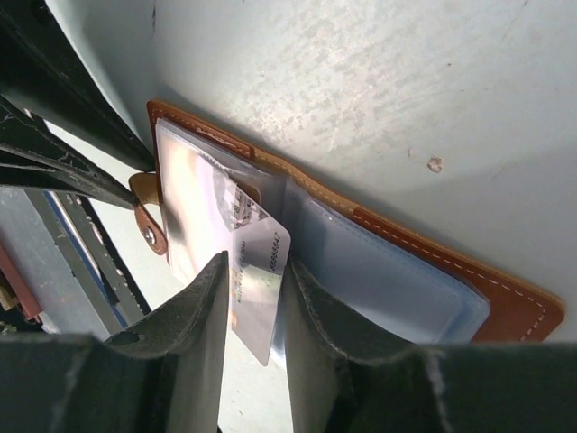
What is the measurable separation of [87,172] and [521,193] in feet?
0.49

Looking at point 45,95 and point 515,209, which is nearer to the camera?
point 515,209

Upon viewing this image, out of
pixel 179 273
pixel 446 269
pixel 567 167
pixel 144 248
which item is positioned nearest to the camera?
pixel 567 167

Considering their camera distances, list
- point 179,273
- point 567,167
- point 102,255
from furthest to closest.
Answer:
point 102,255 > point 179,273 > point 567,167

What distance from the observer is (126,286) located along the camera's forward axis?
301 mm

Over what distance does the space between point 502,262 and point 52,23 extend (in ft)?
0.55

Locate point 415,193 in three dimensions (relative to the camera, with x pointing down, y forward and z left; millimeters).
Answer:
(-6, 111, -35)

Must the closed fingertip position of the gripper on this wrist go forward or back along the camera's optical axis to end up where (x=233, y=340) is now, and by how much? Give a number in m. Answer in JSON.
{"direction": "forward", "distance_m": 0.077}

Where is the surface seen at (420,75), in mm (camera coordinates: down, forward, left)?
(-34, 96, -32)

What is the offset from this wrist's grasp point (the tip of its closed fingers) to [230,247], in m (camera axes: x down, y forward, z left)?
(-0.005, 0.004, 0.010)

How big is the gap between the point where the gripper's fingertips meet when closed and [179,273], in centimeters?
6.7

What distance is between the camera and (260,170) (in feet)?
0.44

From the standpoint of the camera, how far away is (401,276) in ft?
0.39

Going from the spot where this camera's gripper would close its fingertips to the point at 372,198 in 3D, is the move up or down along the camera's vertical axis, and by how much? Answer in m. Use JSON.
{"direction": "up", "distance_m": 0.023}

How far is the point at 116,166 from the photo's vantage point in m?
0.22

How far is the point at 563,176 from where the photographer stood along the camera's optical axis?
8.7 cm

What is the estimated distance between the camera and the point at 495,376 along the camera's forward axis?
0.03 metres

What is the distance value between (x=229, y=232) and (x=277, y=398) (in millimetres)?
125

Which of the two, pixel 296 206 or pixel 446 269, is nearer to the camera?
pixel 446 269

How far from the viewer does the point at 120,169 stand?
21.9 cm

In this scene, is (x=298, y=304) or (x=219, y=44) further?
(x=219, y=44)

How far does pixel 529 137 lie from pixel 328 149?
0.173 ft

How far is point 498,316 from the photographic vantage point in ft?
0.36

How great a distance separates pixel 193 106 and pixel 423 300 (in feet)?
0.36

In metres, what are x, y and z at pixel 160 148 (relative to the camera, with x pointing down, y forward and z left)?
(-0.029, 0.163, 0.055)

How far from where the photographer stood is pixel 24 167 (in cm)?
15.3

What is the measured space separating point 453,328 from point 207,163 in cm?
9.8
